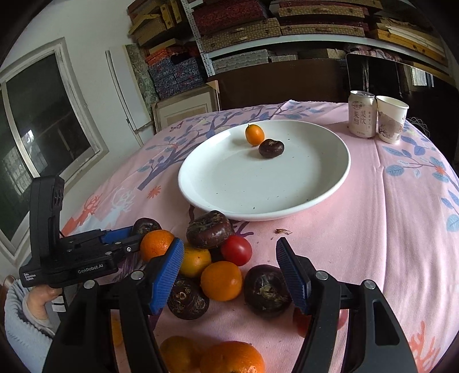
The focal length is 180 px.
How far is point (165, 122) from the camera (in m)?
1.328
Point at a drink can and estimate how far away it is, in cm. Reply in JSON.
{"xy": [362, 102], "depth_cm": 22.5}
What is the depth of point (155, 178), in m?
0.351
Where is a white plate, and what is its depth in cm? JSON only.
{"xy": [225, 175], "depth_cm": 27.5}
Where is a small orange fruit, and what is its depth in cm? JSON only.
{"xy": [222, 279], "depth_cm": 13.1}
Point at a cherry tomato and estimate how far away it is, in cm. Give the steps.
Location: (236, 249)
Opposite edges: (223, 243), (251, 256)
Span in the image = sqrt((251 - 223)^2 + (256 - 243)^2) = 31 px
Real span ≈ 2.8 cm
Distance from the camera = focal length * real span / span in the image = 180 * 2.8 / 31 = 16.3 cm
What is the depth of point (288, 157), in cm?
27.0
